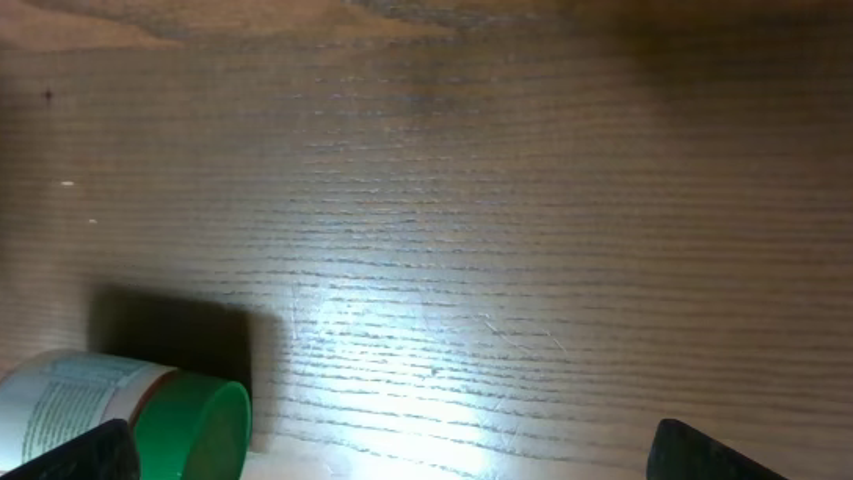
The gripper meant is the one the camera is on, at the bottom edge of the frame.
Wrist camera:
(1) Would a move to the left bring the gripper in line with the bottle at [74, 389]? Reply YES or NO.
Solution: YES
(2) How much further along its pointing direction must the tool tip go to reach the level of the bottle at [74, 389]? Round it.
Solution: 3in
